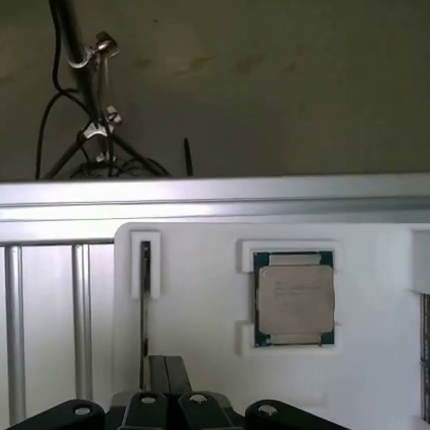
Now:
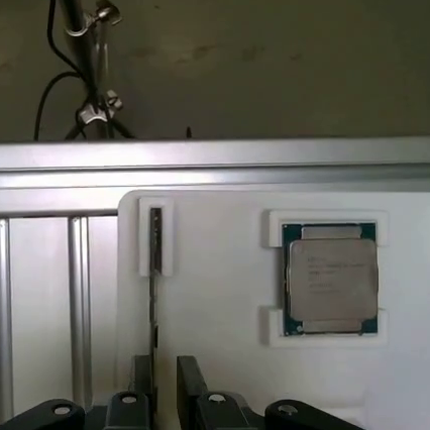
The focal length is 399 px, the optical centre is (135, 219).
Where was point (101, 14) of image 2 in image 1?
[100, 47]
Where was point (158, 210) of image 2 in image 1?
[148, 243]
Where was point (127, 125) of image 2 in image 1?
[126, 139]
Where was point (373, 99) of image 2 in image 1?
[366, 109]
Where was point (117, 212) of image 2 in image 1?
[114, 241]
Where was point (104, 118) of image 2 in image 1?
[104, 133]
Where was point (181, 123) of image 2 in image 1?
[178, 134]
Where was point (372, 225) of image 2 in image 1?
[330, 253]
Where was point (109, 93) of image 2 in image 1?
[109, 109]
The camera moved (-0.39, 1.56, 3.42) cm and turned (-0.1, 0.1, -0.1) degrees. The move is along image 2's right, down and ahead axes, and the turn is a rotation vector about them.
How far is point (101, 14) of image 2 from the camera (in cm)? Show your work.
Same point in image 1: (100, 47)
Lens distortion: small
Corrected for the turn = (100, 47) rotated by (0.1, -0.1, 0.1) degrees = (100, 46)
Parallax in y = 46 - 14 = 32 px
Pixels from centre = 46 - 219 = -173 px
Depth = (focal length * move down - pixels from centre * move ahead) / parallax = (399 * 1.56 - (-173) * 3.42) / 32 = (622.44 - (-591.66)) / 32 = 1214.1 / 32 = 37.9 cm
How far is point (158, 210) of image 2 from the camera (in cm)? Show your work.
Same point in image 1: (148, 243)
Lens distortion: small
Corrected for the turn = (148, 243) rotated by (0.1, -0.1, 0.1) degrees = (147, 242)
Parallax in y = 242 - 210 = 32 px
Pixels from centre = 242 - 219 = 23 px
Depth = (focal length * move down - pixels from centre * move ahead) / parallax = (399 * 1.56 - 23 * 3.42) / 32 = (622.44 - 78.66) / 32 = 543.78 / 32 = 17.0 cm
